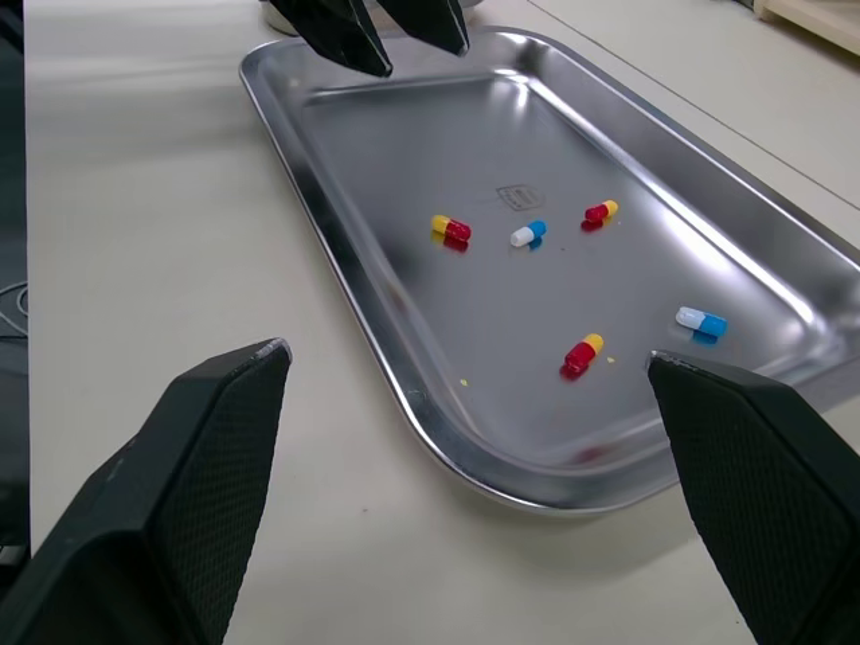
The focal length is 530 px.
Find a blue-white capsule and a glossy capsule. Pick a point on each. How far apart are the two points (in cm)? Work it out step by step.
Blue-white capsule: at (688, 316), depth ~ 21.1 cm
Glossy capsule: at (449, 227), depth ~ 23.1 cm
Difference across the image ~ 10.4 cm
Depth difference = 23.1 - 21.1 = 2.0 cm
Total distance = sqrt(difference across the image**2 + depth difference**2) = sqrt(10.4**2 + 2.0**2) = 10.6 cm
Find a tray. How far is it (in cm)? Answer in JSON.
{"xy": [733, 238], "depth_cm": 25.3}
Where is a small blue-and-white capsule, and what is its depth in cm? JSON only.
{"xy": [535, 229], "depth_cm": 23.8}
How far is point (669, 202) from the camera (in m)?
0.275
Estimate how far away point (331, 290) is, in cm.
20.3
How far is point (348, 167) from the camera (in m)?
0.261
